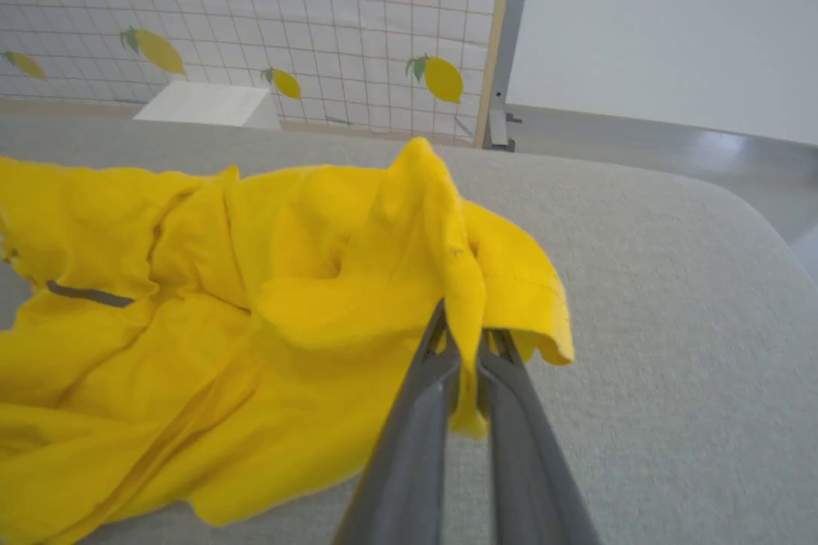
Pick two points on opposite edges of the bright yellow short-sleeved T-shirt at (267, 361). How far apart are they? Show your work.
Real span ~ 16.5 cm
Edges: (260, 174), (273, 506)
Span in the image = sqrt((273 - 260)**2 + (506 - 174)**2) = 332 px
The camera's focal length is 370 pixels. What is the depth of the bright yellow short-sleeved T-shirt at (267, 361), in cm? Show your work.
Distance = focal length * real span / span in the image = 370 * 16.5 / 332 = 18.4 cm
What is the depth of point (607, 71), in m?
0.871
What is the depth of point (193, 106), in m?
0.724
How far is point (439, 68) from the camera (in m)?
0.722
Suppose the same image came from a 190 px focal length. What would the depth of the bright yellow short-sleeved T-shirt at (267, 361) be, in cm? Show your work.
Distance = focal length * real span / span in the image = 190 * 16.5 / 332 = 9.4 cm
